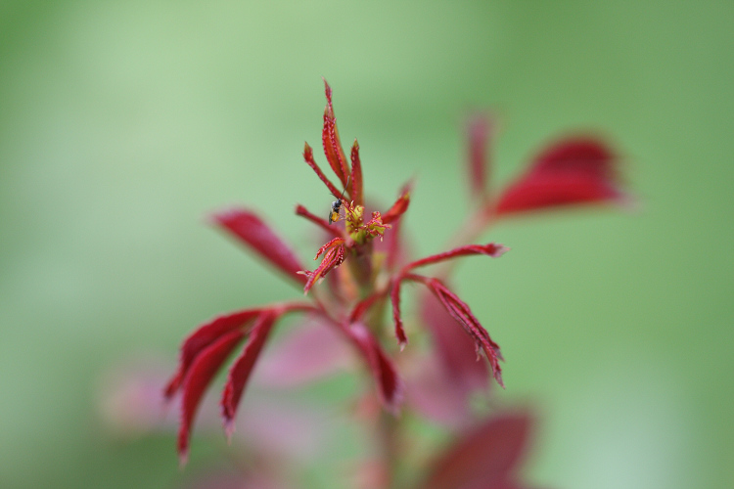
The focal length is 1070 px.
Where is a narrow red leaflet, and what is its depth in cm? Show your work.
Pixel: (202, 382)
Endpoints: (181, 463), (230, 332)
Apparent size = √((230 - 181)² + (463 - 332)²) = 140 px
Physical size ≈ 1.9 cm
Depth = focal length × physical size / apparent size = 1070 × 1.9 / 140 = 14.5 cm
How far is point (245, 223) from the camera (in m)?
0.151
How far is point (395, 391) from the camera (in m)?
0.140
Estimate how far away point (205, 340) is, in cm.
14.4
